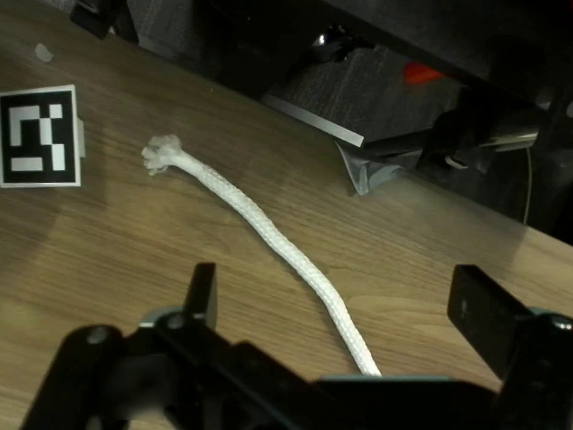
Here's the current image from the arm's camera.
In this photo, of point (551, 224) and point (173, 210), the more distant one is point (551, 224).
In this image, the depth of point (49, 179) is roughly 287 millimetres.
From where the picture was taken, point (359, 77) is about 1059 millimetres away.
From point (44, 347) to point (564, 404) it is 332 millimetres.
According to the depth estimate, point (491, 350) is 139 millimetres from the camera.
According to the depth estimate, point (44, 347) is 313 millimetres from the camera.
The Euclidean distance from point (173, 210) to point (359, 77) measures 844 millimetres.
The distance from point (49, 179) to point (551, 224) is 1256 millimetres.
